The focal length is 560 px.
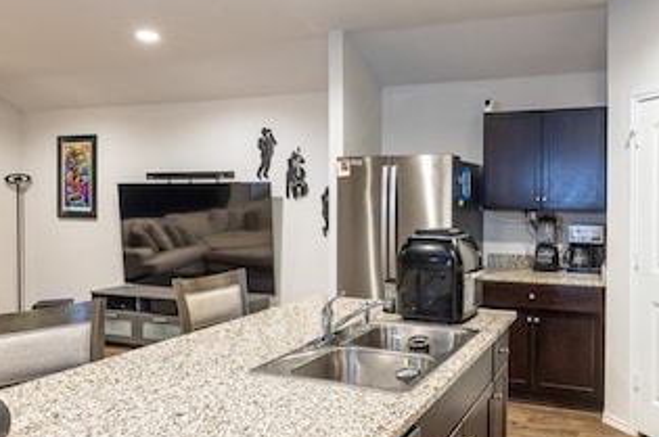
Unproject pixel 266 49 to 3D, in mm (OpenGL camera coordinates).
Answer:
(-481, 1445, -4907)

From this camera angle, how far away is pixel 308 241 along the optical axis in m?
5.54

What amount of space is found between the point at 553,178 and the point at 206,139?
366 centimetres

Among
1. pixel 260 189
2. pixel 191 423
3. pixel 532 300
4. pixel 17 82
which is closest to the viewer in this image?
pixel 191 423

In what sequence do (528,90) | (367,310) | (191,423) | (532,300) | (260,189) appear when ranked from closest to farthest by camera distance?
(191,423) < (367,310) < (532,300) < (528,90) < (260,189)

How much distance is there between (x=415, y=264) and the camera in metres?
2.37

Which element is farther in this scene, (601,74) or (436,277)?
(601,74)

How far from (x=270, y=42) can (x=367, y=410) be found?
390 cm

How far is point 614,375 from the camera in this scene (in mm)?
3321

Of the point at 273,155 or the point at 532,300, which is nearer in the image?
the point at 532,300

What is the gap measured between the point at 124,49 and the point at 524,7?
3.43 meters

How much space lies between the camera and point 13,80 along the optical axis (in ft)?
21.7

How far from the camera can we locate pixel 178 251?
605 centimetres

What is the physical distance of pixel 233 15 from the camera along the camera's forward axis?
409 centimetres

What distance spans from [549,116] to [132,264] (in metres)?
4.55

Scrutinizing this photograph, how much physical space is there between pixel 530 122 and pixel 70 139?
5292mm

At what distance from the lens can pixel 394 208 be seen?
4081 mm

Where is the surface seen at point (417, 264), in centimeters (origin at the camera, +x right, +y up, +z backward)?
(39, -20, -237)

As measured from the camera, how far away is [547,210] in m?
4.09

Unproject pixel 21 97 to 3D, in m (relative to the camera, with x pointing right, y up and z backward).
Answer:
(-3.34, 1.38, -7.01)

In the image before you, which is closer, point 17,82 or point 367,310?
point 367,310

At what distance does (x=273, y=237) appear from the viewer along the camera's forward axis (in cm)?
559

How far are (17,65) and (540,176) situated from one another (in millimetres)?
5049
